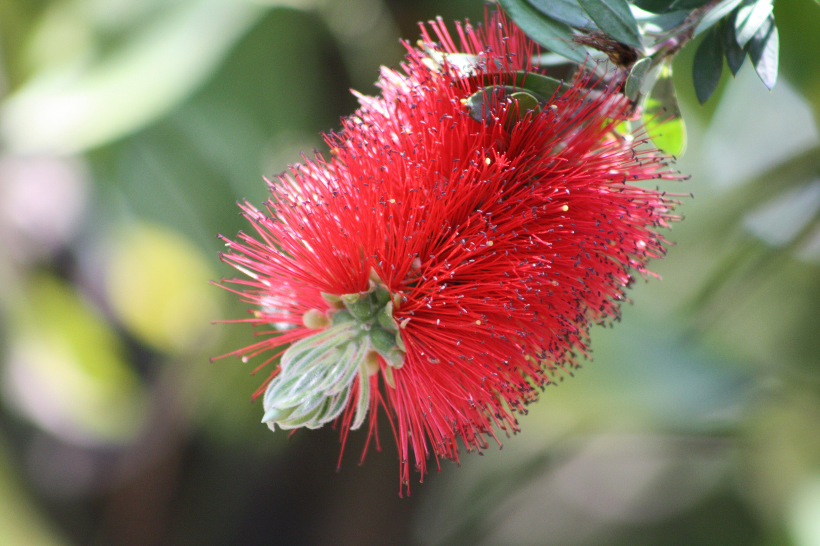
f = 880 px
The estimated depth of the fuzzy flower brush at pixel x=448, y=247 from the camera is 153 millimetres.
The width of the green leaf at pixel x=665, y=116 is 7 millimetres.
